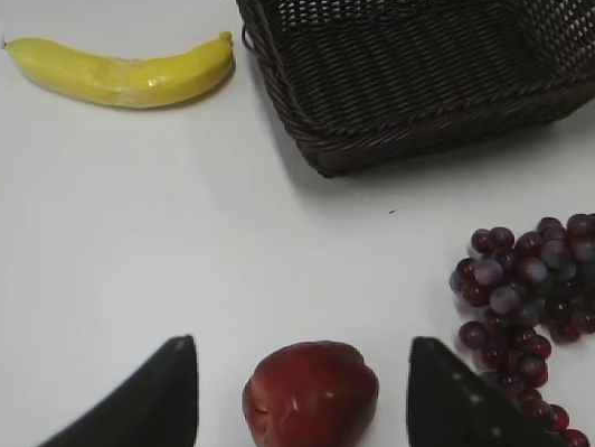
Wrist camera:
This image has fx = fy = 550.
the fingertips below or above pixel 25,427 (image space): above
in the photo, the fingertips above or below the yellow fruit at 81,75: below
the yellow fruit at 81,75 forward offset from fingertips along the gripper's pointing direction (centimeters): 35.1
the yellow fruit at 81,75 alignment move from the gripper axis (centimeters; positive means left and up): [17.3, 3.4]
